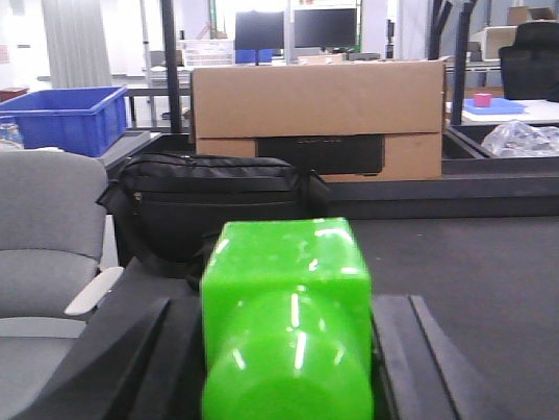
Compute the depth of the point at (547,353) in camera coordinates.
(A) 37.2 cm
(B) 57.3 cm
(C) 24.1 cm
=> B
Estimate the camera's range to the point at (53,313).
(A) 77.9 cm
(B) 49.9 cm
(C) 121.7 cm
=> C
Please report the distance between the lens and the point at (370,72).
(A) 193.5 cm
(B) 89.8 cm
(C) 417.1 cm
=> B
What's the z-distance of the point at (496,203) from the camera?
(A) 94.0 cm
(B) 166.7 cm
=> A
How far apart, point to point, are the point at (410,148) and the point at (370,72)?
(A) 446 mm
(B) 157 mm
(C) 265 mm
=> B
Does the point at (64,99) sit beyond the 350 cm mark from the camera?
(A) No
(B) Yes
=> A
